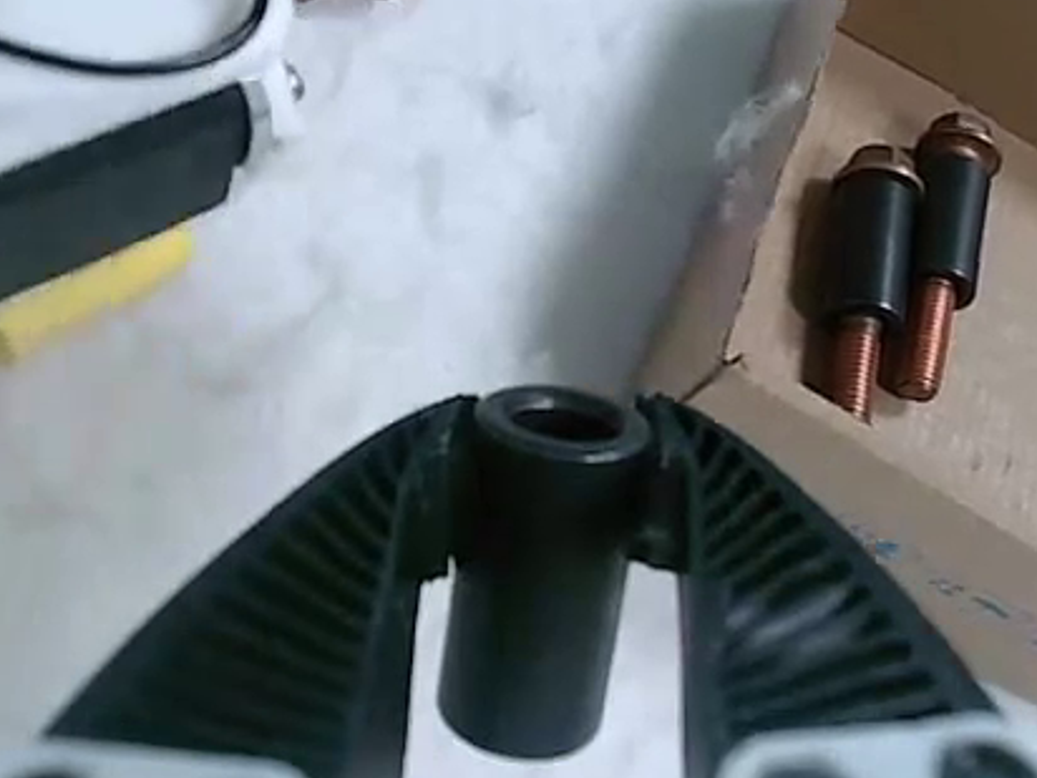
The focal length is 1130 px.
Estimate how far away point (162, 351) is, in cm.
19.9
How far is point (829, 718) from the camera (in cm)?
8.4
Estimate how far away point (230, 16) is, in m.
0.153
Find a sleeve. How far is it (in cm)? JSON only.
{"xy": [534, 603], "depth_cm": 12.2}
